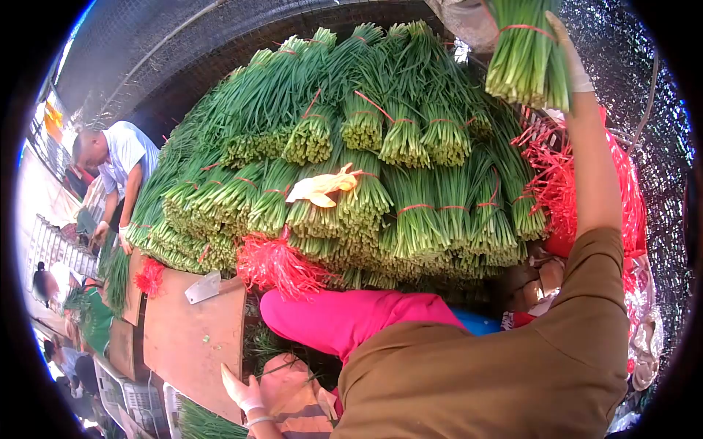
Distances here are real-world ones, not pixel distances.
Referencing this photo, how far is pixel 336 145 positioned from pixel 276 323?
0.462 metres

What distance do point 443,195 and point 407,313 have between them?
27.6 cm

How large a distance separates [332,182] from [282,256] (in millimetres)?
193

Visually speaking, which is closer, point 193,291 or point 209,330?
point 209,330

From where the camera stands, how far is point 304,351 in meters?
0.703

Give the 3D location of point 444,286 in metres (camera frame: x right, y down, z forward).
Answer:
(0.305, 0.236, 0.743)

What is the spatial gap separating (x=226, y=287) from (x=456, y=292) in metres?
0.795

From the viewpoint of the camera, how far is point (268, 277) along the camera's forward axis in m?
0.482

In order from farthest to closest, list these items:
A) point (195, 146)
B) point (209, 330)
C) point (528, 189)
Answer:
point (195, 146)
point (209, 330)
point (528, 189)

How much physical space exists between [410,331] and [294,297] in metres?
0.257

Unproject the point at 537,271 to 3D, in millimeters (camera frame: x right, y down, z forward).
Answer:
(499, 145, 474)

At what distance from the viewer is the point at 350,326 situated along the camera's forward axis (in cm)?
44.8

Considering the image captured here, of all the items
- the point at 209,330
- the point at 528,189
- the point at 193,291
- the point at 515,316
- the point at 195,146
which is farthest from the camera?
the point at 195,146

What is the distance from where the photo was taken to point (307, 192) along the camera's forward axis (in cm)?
47.5

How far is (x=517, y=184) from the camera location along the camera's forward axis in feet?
1.423

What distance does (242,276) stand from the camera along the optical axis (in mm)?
538

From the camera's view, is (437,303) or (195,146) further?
(195,146)

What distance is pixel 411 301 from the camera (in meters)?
0.481

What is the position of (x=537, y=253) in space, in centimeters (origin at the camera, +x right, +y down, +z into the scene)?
(49.0, 9.3, 47.4)

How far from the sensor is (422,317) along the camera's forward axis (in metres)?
0.435

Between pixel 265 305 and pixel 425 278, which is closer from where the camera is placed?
pixel 265 305

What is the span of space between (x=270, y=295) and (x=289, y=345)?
41.2 centimetres

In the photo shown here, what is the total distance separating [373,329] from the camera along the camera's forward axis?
1.464ft
